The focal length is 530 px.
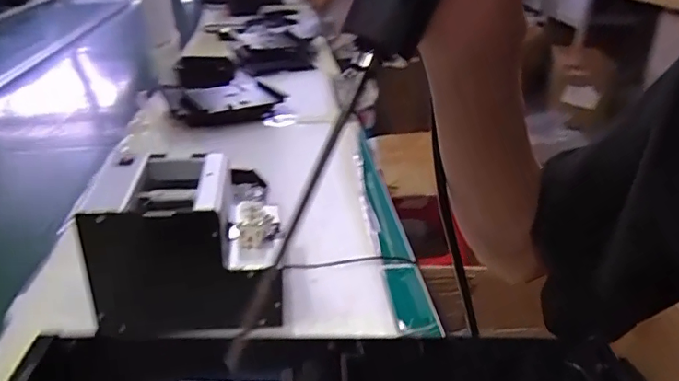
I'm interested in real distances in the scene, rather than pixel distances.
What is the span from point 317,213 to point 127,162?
19.83 inches

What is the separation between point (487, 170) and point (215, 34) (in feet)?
4.810

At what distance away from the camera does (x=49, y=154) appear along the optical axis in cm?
101.1

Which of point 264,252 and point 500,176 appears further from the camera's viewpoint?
point 264,252

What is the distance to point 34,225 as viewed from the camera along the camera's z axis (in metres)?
1.063

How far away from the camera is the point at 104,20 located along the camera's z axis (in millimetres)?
2101

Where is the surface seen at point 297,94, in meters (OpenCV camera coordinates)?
(-0.107, -0.242, 1.337)

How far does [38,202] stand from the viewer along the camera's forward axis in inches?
41.26

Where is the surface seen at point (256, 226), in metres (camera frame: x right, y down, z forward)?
(-0.084, 0.037, 0.536)

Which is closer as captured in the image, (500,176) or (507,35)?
(507,35)

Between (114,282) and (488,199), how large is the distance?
1.121ft

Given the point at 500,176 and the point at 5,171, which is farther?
the point at 5,171

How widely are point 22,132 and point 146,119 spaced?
23.1 centimetres

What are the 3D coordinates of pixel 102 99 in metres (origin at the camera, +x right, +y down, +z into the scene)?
(-0.887, -0.340, 1.985)

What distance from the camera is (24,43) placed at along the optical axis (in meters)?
1.830

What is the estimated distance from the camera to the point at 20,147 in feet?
3.262

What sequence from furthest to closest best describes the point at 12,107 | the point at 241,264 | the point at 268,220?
the point at 12,107 > the point at 268,220 > the point at 241,264

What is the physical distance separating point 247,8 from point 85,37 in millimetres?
684

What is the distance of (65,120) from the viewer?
1.040m

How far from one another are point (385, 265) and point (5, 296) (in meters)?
0.856

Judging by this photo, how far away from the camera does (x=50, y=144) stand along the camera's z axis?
100.4 centimetres

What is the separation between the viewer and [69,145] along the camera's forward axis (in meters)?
1.010

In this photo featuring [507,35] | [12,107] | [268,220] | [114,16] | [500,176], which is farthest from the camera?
[114,16]
